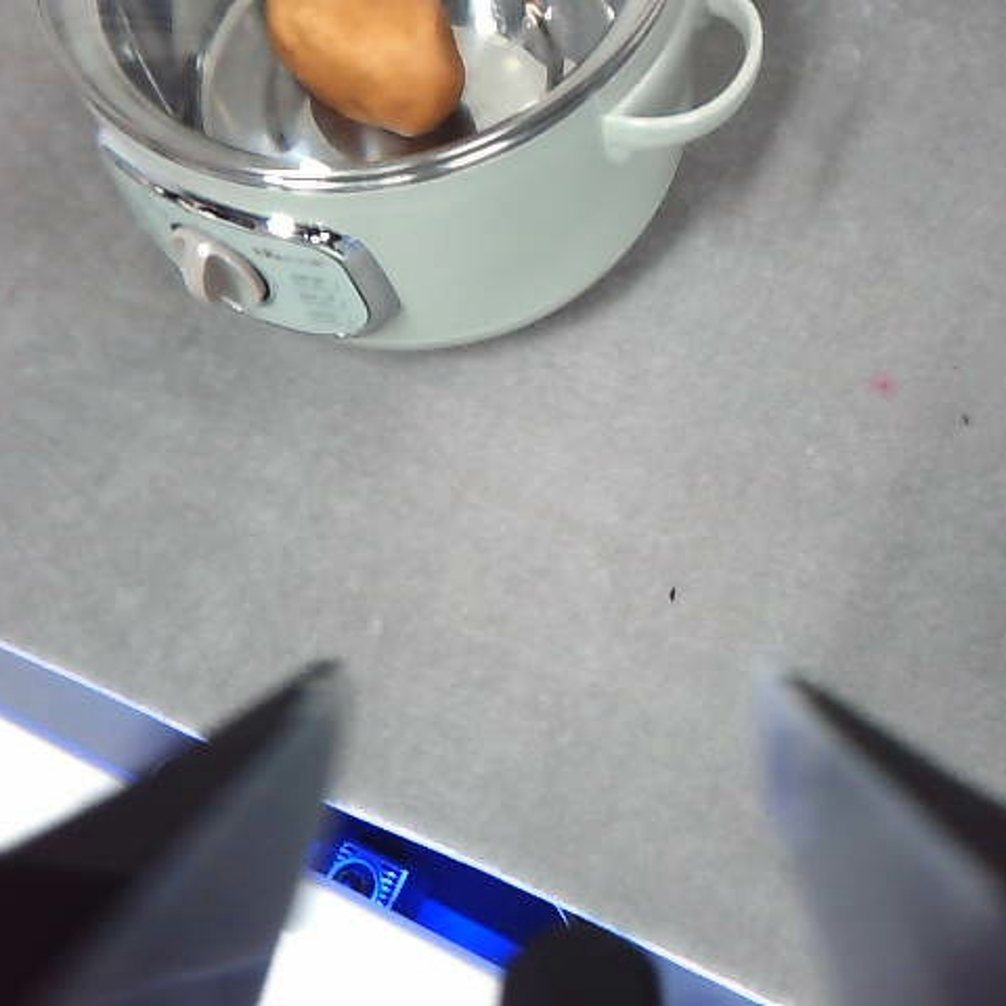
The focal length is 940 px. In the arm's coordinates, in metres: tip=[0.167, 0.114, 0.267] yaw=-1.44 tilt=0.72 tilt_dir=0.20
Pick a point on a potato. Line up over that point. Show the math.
Potato: at (380, 61)
Going straight down, the gripper lands at: (596, 786)
Error right in the image ≈ -0.082 m
Error up in the image ≈ 0.258 m
Image right, in the arm's axes = (cos(yaw), sin(yaw)) = (cos(-1.44), sin(-1.44)) = (0.130, -0.991)
Image up, in the arm's axes = (-sin(yaw), cos(yaw)) = (0.991, 0.130)
Move = error right · image right + error up · image up = -0.082 · (0.130, -0.991) + 0.258 · (0.991, 0.130) = (0.245, 0.115) m
Target = tip + move = (0.167, 0.114) + (0.245, 0.115) = (0.412, 0.229) m
Length of the move = √(0.245² + 0.115²) = 0.271 m
Lined up before the move (within 0.02 m)? 0.271 ≥ 0.02, so no
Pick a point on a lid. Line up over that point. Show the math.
Lid: at (185, 74)
Going straight down, the gripper lands at: (596, 786)
Error right in the image ≈ -0.177 m
Error up in the image ≈ 0.288 m
Image right, in the arm's axes = (cos(yaw), sin(yaw)) = (cos(-1.44), sin(-1.44)) = (0.130, -0.991)
Image up, in the arm's axes = (-sin(yaw), cos(yaw)) = (0.991, 0.130)
Move = error right · image right + error up · image up = -0.177 · (0.130, -0.991) + 0.288 · (0.991, 0.130) = (0.262, 0.213) m
Target = tip + move = (0.167, 0.114) + (0.262, 0.213) = (0.429, 0.327) m
Length of the move = √(0.262² + 0.213²) = 0.338 m
Lined up before the move (within 0.02 m)? 0.338 ≥ 0.02, so no
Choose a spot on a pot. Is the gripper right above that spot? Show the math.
Pot: at (302, 219)
Going straight down, the gripper lands at: (596, 786)
Error right in the image ≈ -0.099 m
Error up in the image ≈ 0.176 m
Image right, in the arm's axes = (cos(yaw), sin(yaw)) = (cos(-1.44), sin(-1.44)) = (0.130, -0.991)
Image up, in the arm's axes = (-sin(yaw), cos(yaw)) = (0.991, 0.130)
Move = error right · image right + error up · image up = -0.099 · (0.130, -0.991) + 0.176 · (0.991, 0.130) = (0.162, 0.121) m
Target = tip + move = (0.167, 0.114) + (0.162, 0.121) = (0.329, 0.235) m
Length of the move = √(0.162² + 0.121²) = 0.202 m
Lined up (within 0.02 m)? 0.202 ≥ 0.02, so no
